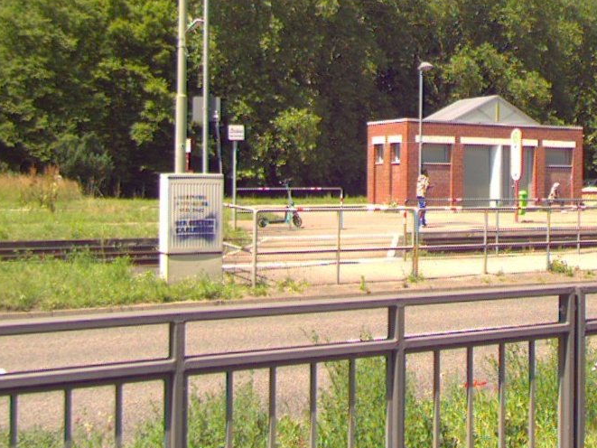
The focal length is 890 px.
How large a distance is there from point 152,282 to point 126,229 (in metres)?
9.36

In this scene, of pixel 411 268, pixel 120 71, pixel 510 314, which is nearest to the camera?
pixel 510 314

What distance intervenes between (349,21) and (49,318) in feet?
163

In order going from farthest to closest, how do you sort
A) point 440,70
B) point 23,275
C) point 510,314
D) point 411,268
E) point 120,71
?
point 440,70 > point 120,71 > point 411,268 > point 23,275 > point 510,314

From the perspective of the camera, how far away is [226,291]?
11291 mm

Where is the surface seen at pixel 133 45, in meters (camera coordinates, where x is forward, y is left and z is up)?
(53.26, 9.63, 10.14)

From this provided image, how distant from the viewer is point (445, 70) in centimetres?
6528

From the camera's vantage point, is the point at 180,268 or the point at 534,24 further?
the point at 534,24

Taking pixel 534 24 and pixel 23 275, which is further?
pixel 534 24

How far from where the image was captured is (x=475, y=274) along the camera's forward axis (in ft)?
42.5

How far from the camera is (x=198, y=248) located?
38.7ft

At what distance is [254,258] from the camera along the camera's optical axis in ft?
47.8

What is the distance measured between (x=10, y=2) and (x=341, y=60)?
20.5m

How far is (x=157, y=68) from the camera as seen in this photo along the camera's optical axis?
52.6 metres

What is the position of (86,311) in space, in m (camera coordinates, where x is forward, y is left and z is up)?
(10.48, 2.37, -0.94)

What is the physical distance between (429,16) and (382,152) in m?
36.8

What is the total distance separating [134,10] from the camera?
52908 mm

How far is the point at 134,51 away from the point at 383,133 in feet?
76.3

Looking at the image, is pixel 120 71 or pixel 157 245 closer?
pixel 157 245

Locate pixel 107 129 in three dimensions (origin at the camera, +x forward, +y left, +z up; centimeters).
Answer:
(5259, 1089, 526)

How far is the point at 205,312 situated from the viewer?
34.9 ft

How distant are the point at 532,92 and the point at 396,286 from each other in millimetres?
58552

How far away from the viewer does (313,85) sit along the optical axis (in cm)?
6013
